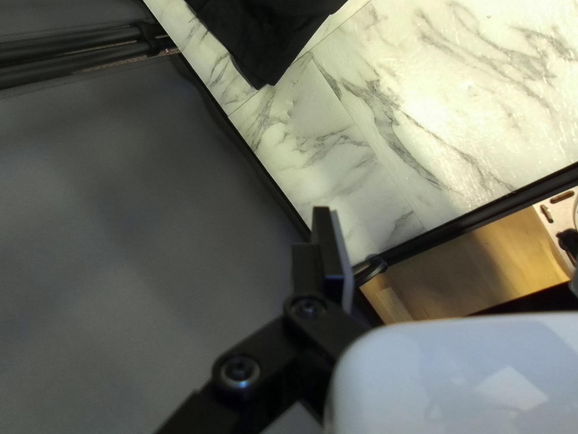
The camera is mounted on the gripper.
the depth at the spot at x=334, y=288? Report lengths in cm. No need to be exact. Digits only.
11
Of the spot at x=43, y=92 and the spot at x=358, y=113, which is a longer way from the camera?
spot at x=358, y=113
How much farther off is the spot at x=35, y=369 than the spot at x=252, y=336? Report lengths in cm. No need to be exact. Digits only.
24
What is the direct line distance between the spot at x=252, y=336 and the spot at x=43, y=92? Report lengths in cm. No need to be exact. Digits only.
49
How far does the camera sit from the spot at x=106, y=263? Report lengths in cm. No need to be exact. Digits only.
43
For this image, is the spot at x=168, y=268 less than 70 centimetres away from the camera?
Yes
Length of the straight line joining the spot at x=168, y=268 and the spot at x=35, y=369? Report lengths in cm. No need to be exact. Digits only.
17
